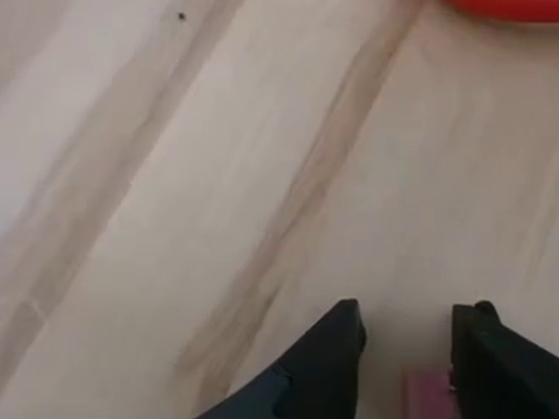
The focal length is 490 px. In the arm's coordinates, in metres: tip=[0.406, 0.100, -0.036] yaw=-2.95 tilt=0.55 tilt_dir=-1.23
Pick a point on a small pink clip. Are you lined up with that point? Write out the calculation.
Small pink clip: at (426, 409)
Going straight down, the gripper lands at: (399, 324)
Offset right in the picture ≈ 0.004 m
Offset up in the picture ≈ -0.014 m
Picture right, in the arm's axes = (cos(yaw), sin(yaw)) = (cos(-2.95), sin(-2.95)) = (-0.982, -0.190)
Picture up, in the arm's axes = (-sin(yaw), cos(yaw)) = (0.190, -0.982)
Move = offset right × picture right + offset up × picture up = 0.004 × (-0.982, -0.190) + (-0.014) × (0.190, -0.982) = (-0.007, 0.013) m
Target = tip + move = (0.406, 0.100) + (-0.007, 0.013) = (0.399, 0.113) m
Distance to move = √((-0.007)² + 0.013²) = 0.015 m
Lined up (within 0.02 m)? 0.015 < 0.02, so yes
